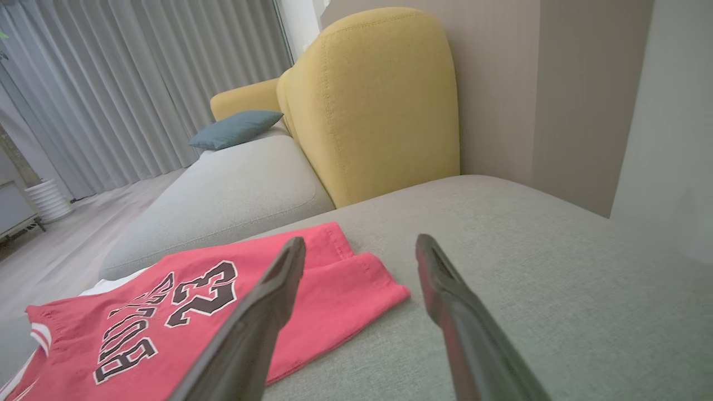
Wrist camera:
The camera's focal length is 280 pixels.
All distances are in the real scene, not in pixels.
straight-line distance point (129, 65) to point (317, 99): 3.64 meters
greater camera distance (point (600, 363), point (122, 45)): point (122, 45)
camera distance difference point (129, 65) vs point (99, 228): 0.87 meters
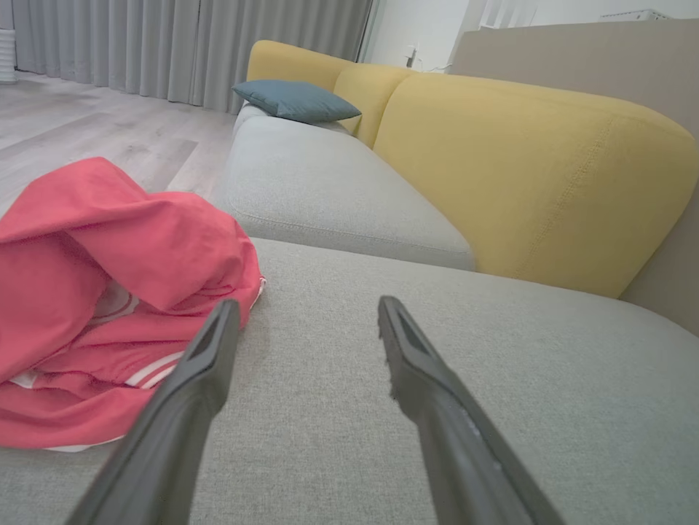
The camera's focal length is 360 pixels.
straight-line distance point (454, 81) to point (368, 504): 1.28 meters
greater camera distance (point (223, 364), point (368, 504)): point (368, 504)
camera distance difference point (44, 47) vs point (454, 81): 1.59 meters
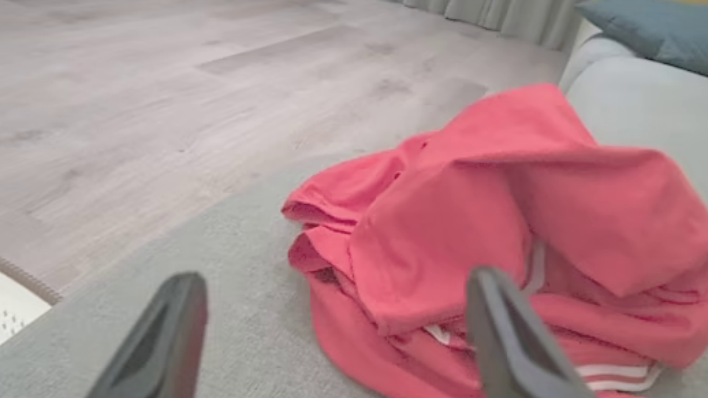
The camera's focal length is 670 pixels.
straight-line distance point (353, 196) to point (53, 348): 0.18 meters
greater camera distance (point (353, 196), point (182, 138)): point (182, 138)
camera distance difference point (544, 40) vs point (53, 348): 3.47 meters
